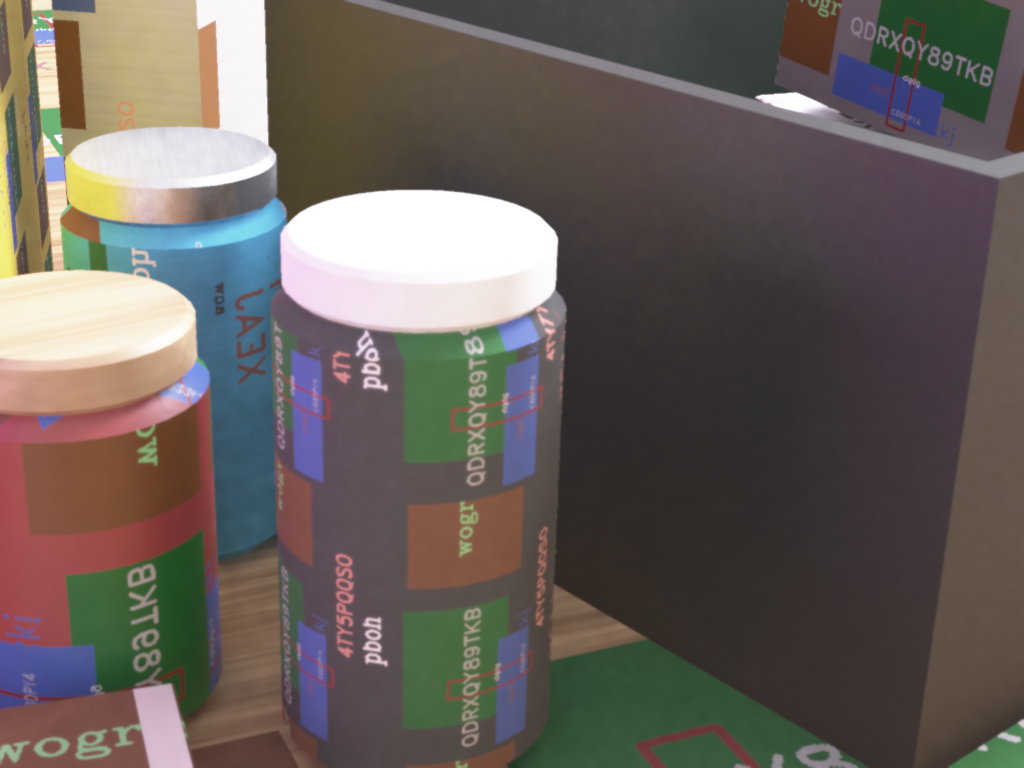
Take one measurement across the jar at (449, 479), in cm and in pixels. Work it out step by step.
Actual span: about 7.1 cm
Endpoints: (276, 479), (557, 479)
Span in the image = 557 - 276 = 281 px
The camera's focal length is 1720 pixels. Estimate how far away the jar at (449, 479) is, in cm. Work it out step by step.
Depth = focal length * actual span / span in the image = 1720 * 7.1 / 281 = 43.5 cm
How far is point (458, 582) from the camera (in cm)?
42.4
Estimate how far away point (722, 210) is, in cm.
46.0
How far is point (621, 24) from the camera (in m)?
0.707
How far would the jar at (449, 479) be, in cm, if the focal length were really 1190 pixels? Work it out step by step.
Depth = focal length * actual span / span in the image = 1190 * 7.1 / 281 = 30.1 cm
